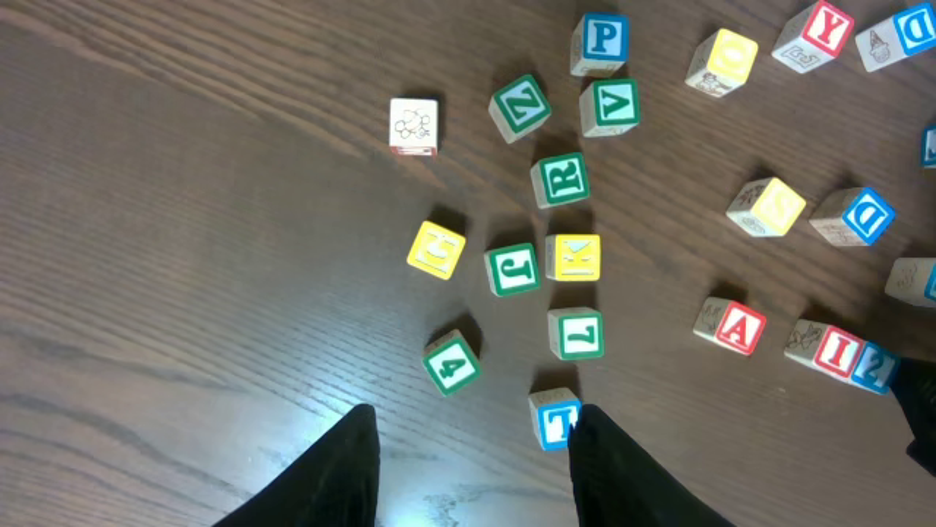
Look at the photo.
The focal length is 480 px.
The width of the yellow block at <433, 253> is 1.2 in.
